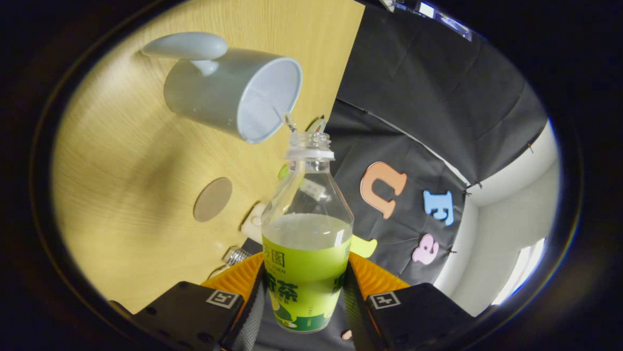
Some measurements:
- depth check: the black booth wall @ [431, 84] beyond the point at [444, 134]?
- no
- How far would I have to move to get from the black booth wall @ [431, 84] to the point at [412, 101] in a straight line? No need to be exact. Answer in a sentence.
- A string stretched from the black booth wall @ [431, 84] to the point at [412, 101] would measure 194 mm.
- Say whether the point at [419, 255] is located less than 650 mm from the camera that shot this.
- no
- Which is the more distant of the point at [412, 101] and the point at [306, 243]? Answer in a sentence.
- Of the point at [412, 101] and the point at [306, 243], the more distant from the viewpoint is the point at [412, 101].
